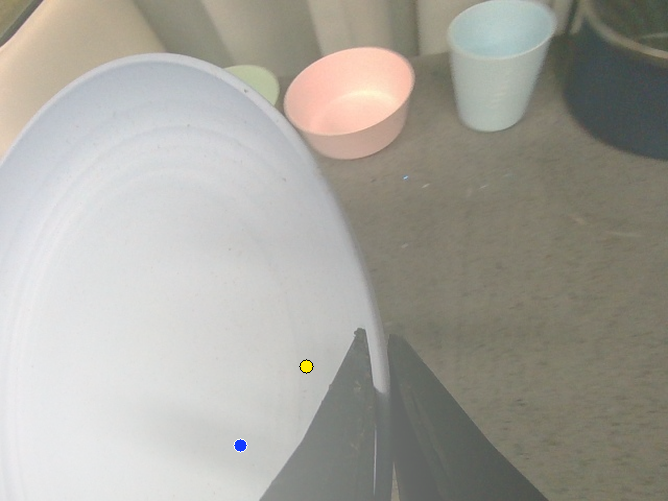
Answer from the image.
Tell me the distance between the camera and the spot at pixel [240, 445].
About 12.2 cm

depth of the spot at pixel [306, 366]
About 11.4 cm

